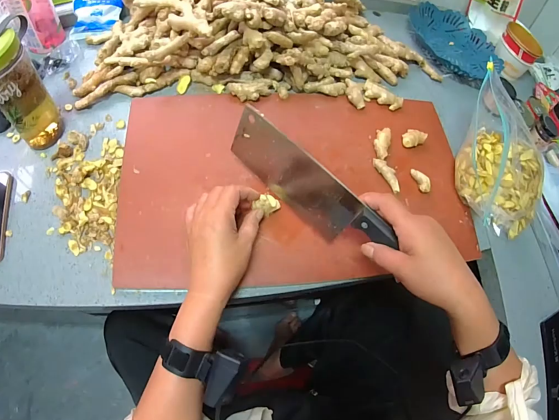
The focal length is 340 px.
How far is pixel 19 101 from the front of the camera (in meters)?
0.340

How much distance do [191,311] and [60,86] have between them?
47.9 cm

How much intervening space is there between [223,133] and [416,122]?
0.329 m

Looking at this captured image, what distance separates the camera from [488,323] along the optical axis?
0.287 m

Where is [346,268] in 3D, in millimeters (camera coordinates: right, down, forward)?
(89, 77, 438)

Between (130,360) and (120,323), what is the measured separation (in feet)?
0.259

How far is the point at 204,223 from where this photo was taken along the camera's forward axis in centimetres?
36.8

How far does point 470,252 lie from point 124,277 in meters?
0.500

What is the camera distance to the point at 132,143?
461 millimetres

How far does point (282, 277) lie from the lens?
422 mm

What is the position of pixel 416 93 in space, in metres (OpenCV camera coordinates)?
(0.274, -0.220, 0.599)

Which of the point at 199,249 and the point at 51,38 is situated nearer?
the point at 199,249

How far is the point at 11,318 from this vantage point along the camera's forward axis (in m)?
0.960

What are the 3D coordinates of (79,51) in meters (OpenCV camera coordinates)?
(-0.382, -0.306, 0.522)

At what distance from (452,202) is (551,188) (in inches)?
11.74

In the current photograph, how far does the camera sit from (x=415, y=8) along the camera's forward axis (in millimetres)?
683

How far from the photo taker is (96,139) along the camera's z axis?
1.522 feet

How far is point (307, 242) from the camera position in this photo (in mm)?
441

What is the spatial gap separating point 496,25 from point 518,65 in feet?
0.406
